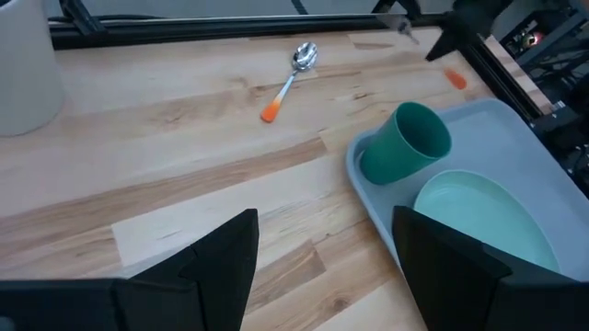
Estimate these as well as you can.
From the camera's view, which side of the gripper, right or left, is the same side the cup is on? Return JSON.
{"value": "right"}
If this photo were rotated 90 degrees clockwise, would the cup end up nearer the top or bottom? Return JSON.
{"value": "bottom"}
